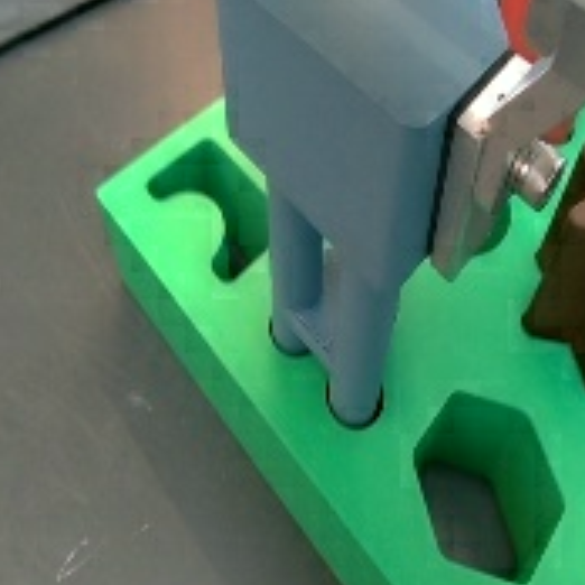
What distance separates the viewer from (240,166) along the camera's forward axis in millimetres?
251

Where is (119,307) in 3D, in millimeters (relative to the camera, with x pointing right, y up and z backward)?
(-88, -5, -277)

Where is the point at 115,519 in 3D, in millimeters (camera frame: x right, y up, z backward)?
(-73, -71, -229)

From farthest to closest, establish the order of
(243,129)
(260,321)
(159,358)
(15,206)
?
1. (15,206)
2. (159,358)
3. (260,321)
4. (243,129)

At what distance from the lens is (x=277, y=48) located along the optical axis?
12.2 centimetres

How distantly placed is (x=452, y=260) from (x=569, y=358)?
10.7 centimetres

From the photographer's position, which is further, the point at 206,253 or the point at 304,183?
the point at 206,253

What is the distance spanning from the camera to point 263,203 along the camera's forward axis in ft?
0.812

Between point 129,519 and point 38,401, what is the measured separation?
6.4 centimetres

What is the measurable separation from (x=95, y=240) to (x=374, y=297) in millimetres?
197

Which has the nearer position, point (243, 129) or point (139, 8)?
point (243, 129)

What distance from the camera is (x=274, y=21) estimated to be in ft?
0.388

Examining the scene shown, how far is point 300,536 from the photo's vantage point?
0.225 meters

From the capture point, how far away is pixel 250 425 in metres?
0.214

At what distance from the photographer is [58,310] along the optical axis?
0.276 metres

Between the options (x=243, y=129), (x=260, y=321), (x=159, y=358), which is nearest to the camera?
(x=243, y=129)

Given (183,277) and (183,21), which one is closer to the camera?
(183,277)

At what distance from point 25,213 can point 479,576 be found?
10.64 inches

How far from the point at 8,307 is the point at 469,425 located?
227 millimetres

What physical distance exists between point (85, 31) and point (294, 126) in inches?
12.25

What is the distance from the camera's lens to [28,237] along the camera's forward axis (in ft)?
0.976

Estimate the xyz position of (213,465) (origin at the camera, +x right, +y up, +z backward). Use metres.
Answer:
(-0.034, -0.057, -0.240)

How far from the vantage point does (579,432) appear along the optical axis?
190 millimetres
